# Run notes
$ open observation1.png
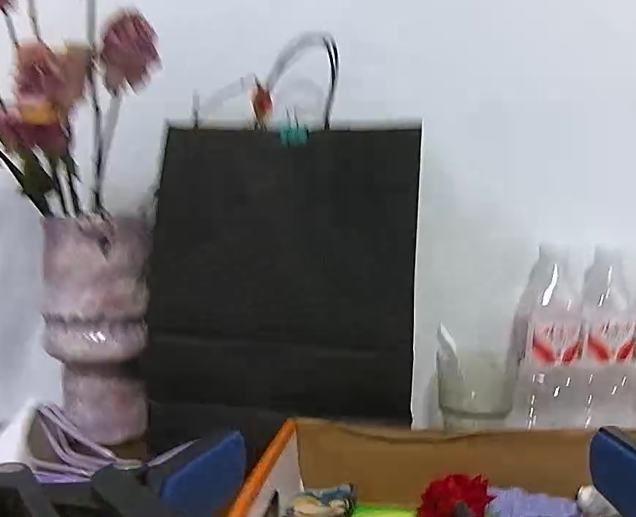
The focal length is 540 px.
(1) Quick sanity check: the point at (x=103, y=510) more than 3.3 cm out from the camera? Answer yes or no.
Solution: Yes
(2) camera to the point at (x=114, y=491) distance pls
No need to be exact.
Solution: Around 8 cm
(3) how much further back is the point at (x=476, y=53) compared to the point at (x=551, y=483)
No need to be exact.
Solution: Around 15 cm
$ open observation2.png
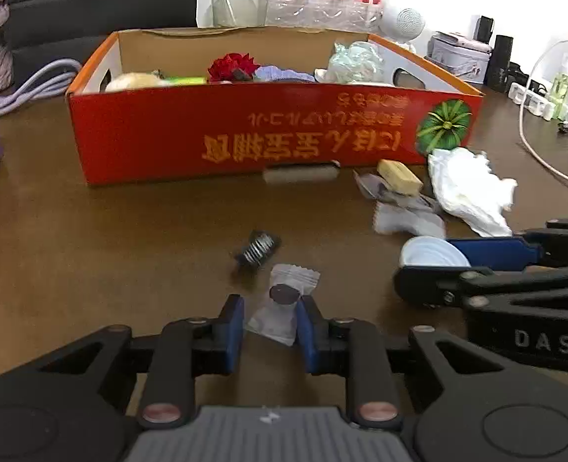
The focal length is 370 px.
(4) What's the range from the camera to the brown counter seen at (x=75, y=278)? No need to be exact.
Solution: Around 17 cm
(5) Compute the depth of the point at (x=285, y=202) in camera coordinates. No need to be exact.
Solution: Around 24 cm
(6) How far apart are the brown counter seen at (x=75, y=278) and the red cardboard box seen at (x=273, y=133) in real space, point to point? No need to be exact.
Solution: Around 16 cm
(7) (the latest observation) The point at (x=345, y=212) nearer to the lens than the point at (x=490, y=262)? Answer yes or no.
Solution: No
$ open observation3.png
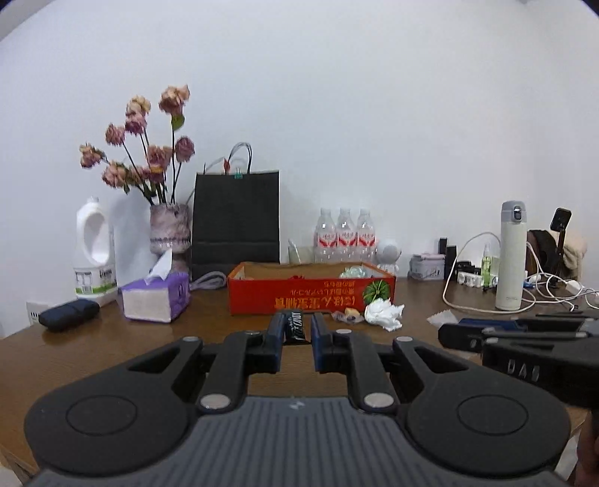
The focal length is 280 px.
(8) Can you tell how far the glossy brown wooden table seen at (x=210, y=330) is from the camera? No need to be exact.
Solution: Around 43 cm
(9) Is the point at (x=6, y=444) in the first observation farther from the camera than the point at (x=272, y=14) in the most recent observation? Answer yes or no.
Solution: No
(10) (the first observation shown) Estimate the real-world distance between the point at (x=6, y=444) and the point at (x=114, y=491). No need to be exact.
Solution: Around 24 cm
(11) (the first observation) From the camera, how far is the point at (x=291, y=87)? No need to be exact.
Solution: Around 56 cm
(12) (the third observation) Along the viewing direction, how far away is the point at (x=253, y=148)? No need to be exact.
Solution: Around 85 cm
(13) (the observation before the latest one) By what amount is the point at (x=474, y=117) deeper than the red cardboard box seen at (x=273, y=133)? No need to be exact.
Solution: Around 4 cm
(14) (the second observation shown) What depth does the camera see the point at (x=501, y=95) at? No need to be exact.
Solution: Around 57 cm
